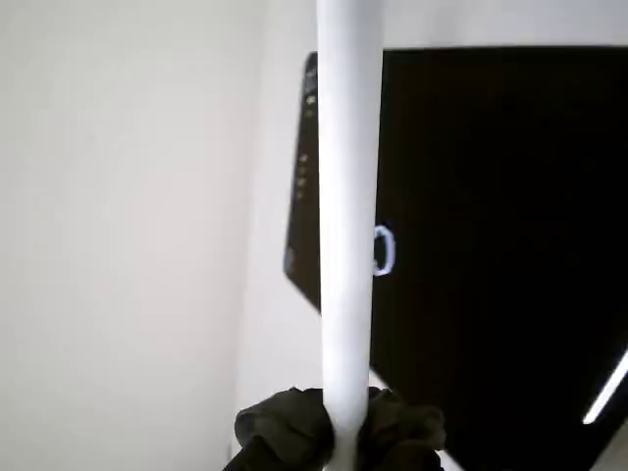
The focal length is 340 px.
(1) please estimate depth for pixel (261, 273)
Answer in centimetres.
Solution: approximately 42.1 cm
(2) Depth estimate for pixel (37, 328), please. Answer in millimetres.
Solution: approximately 410 mm
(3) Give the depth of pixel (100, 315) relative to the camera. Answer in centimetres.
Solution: approximately 43.8 cm
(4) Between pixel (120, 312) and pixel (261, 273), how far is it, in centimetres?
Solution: approximately 19.7 cm
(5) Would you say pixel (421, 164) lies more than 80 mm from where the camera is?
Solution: yes
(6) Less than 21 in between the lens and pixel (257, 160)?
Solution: yes
